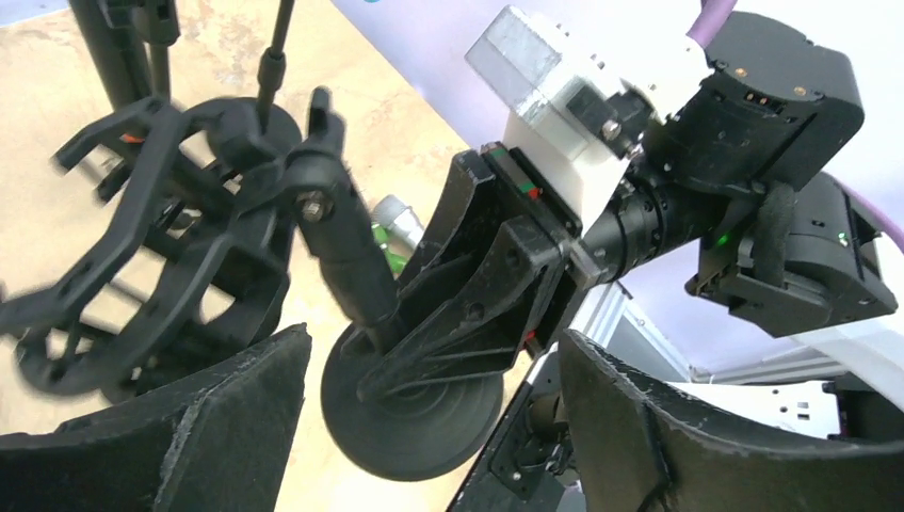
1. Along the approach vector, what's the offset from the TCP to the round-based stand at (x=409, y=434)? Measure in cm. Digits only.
1.5
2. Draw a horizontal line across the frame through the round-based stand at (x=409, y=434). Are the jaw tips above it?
yes
